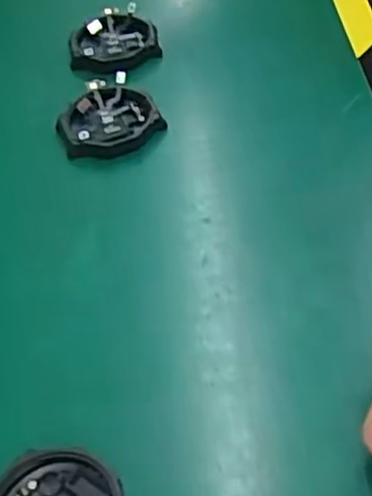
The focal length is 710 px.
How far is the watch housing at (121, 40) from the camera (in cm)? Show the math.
Edges: (68, 48), (162, 49)
Physical size ≈ 5.8 cm
Size in pixels = √((162 − 68)² + (49 − 48)²) = 94 px
Distance = focal length × physical size ÷ size in pixels = 710 × 5.8 ÷ 94 = 43.8 cm
